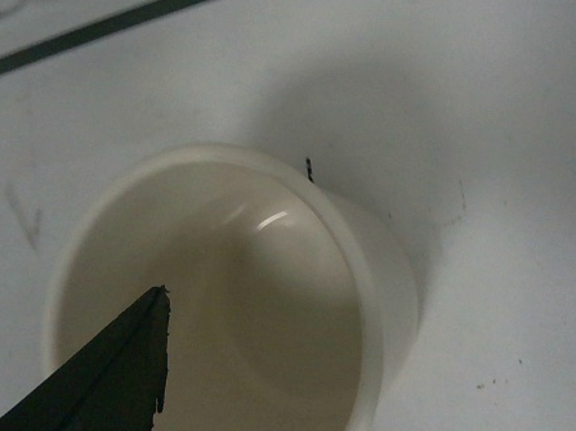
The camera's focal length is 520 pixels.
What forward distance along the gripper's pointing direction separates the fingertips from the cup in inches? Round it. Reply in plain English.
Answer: Looks like 3 inches.
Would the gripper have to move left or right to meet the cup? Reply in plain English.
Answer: Hmm, left.
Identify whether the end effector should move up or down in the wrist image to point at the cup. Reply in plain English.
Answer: Looks like down.
